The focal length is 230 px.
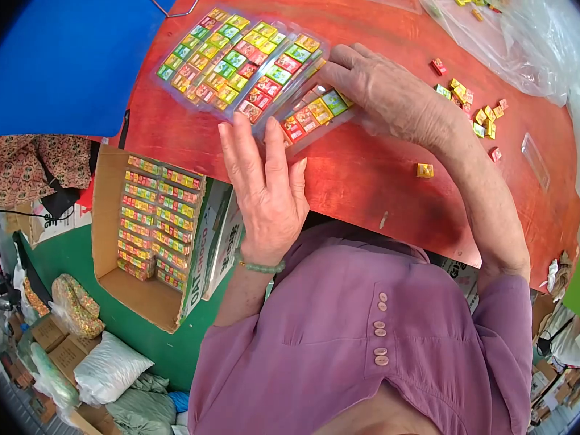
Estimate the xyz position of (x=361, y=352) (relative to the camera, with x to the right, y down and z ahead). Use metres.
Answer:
(0.067, 0.130, 0.179)

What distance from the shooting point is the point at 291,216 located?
0.753ft

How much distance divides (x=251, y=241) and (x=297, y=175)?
0.095 meters

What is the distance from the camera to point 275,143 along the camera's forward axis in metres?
0.195

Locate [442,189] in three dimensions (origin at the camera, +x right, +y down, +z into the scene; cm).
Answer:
(20.7, -3.8, 25.3)

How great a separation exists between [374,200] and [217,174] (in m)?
0.202

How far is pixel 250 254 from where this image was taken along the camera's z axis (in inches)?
10.67

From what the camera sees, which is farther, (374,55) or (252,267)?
(252,267)

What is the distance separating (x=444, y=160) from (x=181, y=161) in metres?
0.307

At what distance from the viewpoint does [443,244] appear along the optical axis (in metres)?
0.274

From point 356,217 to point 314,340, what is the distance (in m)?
0.155

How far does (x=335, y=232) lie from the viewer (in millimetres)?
403

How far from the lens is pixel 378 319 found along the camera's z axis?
22.5 centimetres

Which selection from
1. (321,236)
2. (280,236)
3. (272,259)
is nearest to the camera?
(280,236)

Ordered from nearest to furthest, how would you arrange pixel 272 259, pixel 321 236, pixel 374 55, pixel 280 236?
pixel 374 55
pixel 280 236
pixel 272 259
pixel 321 236

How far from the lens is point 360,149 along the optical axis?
0.839ft

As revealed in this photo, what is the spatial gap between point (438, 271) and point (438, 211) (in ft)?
0.276

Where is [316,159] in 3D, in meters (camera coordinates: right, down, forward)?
(0.031, -0.069, 0.263)

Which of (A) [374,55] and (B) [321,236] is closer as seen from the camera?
(A) [374,55]

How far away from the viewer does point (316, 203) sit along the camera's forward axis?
0.272 metres

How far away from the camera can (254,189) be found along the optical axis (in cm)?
21.6

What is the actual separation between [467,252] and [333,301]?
0.235 m
